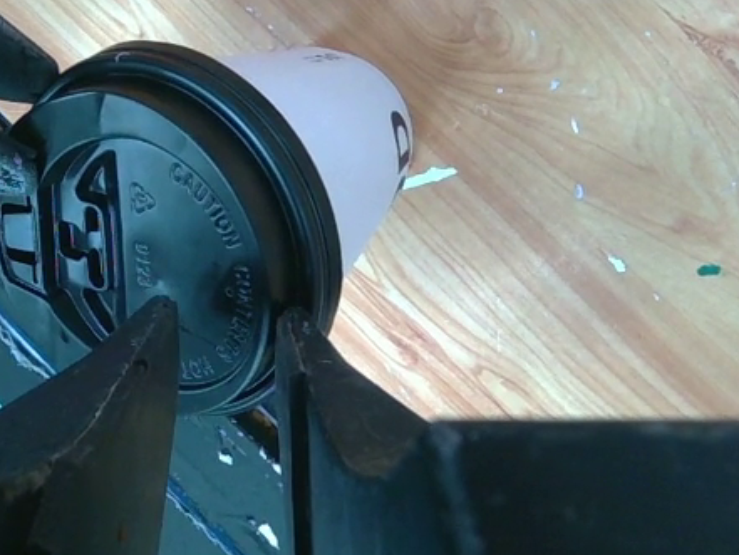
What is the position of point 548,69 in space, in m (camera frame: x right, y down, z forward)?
(0.053, -0.064, 0.226)

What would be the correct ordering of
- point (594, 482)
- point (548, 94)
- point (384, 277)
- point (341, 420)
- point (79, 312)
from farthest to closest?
point (384, 277) > point (548, 94) > point (79, 312) > point (341, 420) > point (594, 482)

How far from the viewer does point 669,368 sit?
0.831 ft

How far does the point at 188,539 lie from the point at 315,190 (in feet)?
0.929

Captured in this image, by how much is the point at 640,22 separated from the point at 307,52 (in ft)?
0.312

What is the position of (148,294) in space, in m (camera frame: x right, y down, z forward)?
(-0.049, 0.004, 0.153)

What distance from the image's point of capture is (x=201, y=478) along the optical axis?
1.157 ft

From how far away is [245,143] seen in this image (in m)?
0.140

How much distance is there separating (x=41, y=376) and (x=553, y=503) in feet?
1.221

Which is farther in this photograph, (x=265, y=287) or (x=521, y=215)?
(x=521, y=215)

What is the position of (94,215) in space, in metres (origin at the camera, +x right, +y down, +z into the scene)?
(-0.060, -0.013, 0.151)

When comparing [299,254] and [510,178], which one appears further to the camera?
[510,178]

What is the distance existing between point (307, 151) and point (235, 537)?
27.1 cm

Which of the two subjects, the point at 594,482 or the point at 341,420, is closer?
the point at 594,482

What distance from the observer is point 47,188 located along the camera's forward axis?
0.494 feet

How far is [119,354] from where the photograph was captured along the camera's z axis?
10.6 centimetres

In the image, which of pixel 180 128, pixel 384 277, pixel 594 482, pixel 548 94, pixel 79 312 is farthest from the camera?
pixel 384 277

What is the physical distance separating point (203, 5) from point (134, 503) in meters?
0.202

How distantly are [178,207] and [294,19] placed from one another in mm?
127

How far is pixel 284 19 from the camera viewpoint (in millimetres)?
245

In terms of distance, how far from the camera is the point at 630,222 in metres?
0.237

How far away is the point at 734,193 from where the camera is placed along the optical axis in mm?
225

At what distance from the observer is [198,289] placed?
5.80 inches
